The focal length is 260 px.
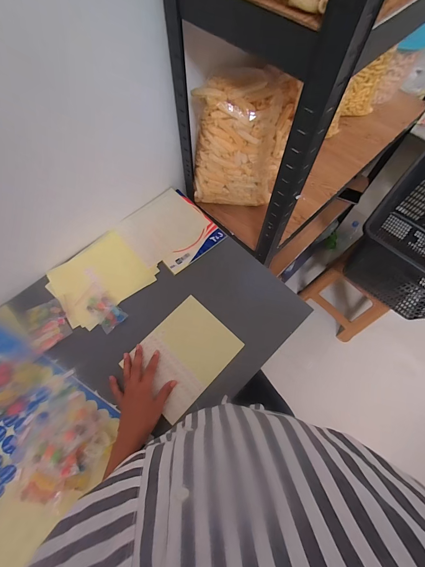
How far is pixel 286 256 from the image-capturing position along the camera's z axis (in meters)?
1.136

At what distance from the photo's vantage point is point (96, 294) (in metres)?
0.570

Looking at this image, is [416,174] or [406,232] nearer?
[416,174]

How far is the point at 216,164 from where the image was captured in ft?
1.896

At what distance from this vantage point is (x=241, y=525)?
184 mm

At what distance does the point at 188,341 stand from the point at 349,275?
76.1 cm

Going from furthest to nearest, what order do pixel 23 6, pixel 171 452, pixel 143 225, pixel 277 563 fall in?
pixel 143 225
pixel 23 6
pixel 171 452
pixel 277 563

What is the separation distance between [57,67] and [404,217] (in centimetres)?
123.9

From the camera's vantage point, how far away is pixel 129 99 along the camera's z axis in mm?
544

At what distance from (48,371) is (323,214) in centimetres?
108.0

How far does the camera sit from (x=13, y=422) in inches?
18.53

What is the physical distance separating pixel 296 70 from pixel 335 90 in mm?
51

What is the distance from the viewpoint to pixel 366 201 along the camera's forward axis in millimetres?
1300

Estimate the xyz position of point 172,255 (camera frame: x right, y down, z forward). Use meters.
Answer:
(-0.095, -0.066, 0.617)

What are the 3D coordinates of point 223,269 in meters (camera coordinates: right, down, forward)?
(0.025, -0.033, 0.623)

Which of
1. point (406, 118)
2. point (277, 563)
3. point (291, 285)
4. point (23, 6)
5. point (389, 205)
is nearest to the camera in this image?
point (277, 563)

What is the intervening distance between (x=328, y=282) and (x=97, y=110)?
109.5 centimetres

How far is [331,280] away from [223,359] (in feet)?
2.827

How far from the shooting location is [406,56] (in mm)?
754

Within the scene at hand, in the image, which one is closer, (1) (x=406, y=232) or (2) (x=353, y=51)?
(2) (x=353, y=51)

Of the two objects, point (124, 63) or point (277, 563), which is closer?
point (277, 563)

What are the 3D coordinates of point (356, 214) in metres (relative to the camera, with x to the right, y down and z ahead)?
(0.757, -0.361, 1.368)

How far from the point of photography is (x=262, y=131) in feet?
1.721
